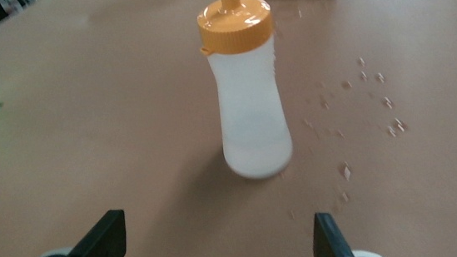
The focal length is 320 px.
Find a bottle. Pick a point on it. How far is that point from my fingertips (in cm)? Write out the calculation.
Where the fingertips would meet: pixel (222, 219), depth ≈ 16.4 cm
Bottle: pixel (236, 29), depth ≈ 21.2 cm
Forward = object depth − fingertip depth = 21.2 − 16.4 = 4.8 cm
Right of the fingertips ≈ 0.6 cm
Down from the fingertips ≈ -10.7 cm
Straight-line distance = √(forward² + right² + down²) = √(4.8² + 0.6² + (-10.7)²) = 11.7 cm
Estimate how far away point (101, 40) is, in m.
0.568
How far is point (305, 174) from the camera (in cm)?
31.1
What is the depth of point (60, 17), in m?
0.664
